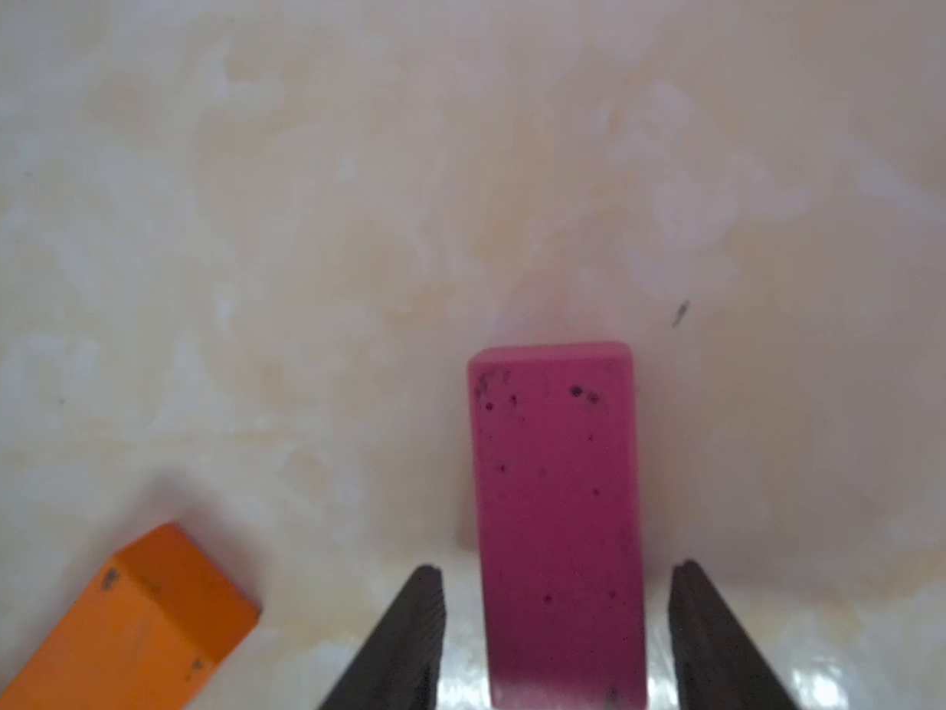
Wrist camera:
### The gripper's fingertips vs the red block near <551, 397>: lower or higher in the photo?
Lower.

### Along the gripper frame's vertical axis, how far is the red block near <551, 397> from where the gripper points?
3.4 cm up.

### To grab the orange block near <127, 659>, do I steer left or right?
left

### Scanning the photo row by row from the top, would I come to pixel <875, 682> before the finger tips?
No.

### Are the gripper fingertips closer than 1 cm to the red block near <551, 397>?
No.

